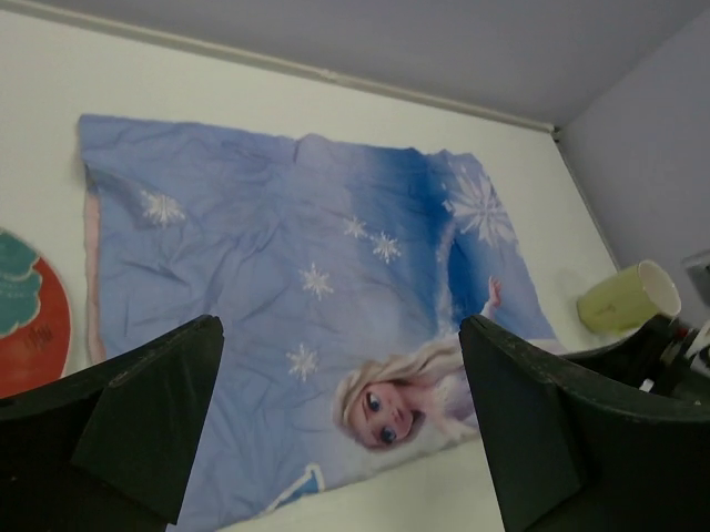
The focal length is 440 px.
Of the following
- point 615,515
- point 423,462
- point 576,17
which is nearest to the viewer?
point 615,515

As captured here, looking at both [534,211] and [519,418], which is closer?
[519,418]

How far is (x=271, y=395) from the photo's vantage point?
1.289 feet

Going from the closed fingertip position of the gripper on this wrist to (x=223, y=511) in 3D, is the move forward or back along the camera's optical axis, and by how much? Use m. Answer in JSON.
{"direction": "forward", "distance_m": 0.184}

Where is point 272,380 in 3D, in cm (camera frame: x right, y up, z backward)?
(-7.9, -10.0, -39.9)

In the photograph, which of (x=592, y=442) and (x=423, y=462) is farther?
(x=423, y=462)

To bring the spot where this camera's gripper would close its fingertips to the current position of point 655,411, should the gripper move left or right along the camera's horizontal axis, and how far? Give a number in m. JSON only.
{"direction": "right", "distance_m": 0.048}

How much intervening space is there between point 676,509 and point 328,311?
408mm

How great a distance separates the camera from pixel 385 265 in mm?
519

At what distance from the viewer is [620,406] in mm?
68

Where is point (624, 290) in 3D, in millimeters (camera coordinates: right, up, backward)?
(366, -26, -592)

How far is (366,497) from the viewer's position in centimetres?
39.7

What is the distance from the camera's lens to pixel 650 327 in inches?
11.82

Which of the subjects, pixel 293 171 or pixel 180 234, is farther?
pixel 293 171

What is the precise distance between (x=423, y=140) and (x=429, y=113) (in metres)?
0.074

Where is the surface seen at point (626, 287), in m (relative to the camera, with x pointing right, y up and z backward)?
(0.367, -0.021, -0.588)

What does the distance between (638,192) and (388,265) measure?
57.0cm

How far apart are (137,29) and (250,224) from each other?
0.303 meters

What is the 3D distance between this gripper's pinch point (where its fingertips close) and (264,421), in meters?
0.269

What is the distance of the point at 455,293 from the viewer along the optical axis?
21.51 inches

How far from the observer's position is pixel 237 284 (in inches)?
16.60

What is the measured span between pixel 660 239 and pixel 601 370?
1.892ft

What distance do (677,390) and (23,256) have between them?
0.490 meters

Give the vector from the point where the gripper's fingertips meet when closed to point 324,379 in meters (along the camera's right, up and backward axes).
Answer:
(-0.027, -0.088, -0.271)

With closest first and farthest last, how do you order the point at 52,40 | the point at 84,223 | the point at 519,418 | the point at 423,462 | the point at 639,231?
the point at 519,418
the point at 84,223
the point at 423,462
the point at 52,40
the point at 639,231

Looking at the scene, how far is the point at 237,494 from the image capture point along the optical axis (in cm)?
34.4

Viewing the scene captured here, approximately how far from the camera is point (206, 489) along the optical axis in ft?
1.107
